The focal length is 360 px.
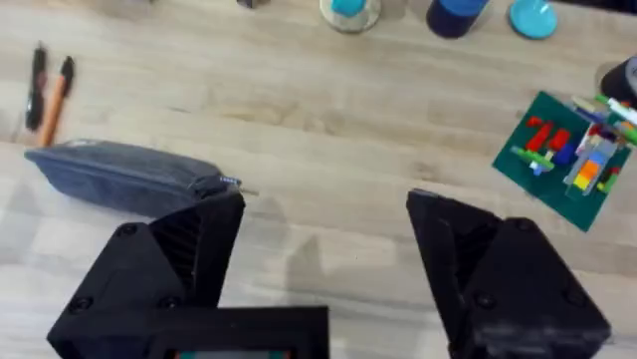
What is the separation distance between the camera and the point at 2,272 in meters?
0.46

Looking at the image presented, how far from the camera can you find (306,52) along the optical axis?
0.57 meters

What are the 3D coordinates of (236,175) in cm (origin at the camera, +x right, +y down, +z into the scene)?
(-12.1, 0.1, 51.1)

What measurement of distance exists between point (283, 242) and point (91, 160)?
0.25 m

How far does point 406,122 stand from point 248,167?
0.799 feet

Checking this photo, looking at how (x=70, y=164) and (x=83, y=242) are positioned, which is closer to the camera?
(x=70, y=164)

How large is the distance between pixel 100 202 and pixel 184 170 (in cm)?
11.2

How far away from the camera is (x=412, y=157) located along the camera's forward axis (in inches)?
21.01

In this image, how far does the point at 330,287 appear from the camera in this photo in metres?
0.48

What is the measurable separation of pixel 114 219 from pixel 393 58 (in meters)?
0.47

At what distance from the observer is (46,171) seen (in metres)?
0.42

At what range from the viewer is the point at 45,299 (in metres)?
0.45

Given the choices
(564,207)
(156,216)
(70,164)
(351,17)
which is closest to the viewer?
(70,164)

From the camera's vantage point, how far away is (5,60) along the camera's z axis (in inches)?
21.13

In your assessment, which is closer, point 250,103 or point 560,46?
point 250,103

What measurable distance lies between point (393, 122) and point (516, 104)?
19.9 centimetres

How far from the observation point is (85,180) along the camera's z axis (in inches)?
16.48

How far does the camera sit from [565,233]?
20.34 inches

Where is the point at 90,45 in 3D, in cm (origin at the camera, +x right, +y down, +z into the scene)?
(-35.3, -19.6, 55.2)

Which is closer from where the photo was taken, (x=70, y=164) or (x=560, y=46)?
(x=70, y=164)

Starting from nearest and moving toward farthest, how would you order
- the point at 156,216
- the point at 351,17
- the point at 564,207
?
the point at 156,216 → the point at 564,207 → the point at 351,17

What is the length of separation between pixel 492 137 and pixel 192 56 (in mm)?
472

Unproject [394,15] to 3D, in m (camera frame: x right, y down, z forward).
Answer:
(0.119, -0.262, 0.601)
